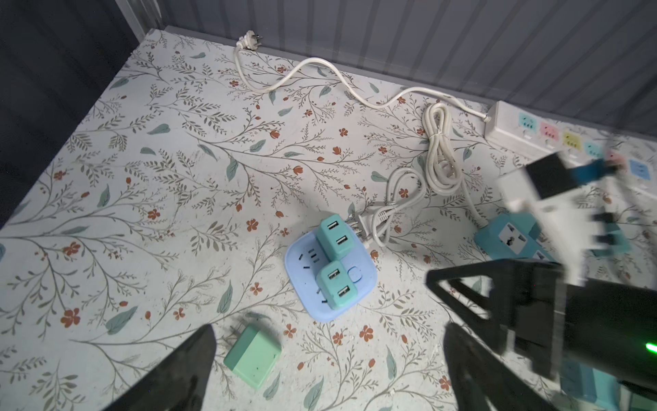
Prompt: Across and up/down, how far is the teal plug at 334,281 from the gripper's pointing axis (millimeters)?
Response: right: 7 mm / down: 79 mm

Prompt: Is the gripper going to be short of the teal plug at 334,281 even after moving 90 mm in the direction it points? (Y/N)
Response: Y

